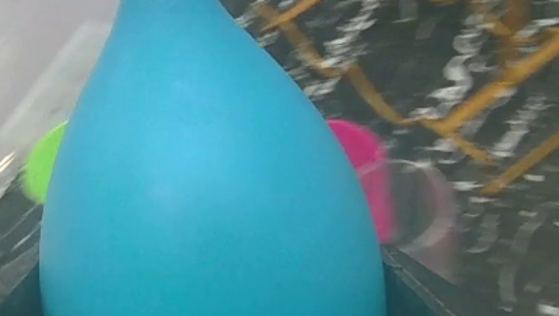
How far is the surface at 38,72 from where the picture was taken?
0.800 m
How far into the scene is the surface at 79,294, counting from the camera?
0.096 m
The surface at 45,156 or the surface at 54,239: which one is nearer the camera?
the surface at 54,239
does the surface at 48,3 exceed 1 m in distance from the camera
no
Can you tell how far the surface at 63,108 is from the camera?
0.689 m
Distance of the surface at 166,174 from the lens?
0.091 m
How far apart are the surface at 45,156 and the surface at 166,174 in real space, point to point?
0.405 m
